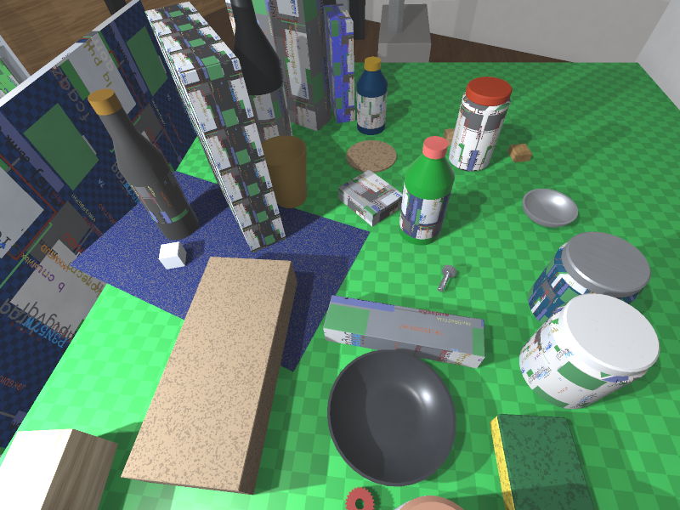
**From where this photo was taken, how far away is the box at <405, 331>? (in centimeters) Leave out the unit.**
41.9

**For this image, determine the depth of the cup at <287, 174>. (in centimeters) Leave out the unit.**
54.1

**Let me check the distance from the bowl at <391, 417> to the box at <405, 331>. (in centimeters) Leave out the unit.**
9.8

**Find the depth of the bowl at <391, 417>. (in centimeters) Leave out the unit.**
39.3

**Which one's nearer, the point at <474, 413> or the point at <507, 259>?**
point at <474, 413>

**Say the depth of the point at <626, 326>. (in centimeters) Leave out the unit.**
32.6

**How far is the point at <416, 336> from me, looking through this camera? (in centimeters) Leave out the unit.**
41.4

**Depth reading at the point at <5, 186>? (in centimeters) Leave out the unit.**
59.5

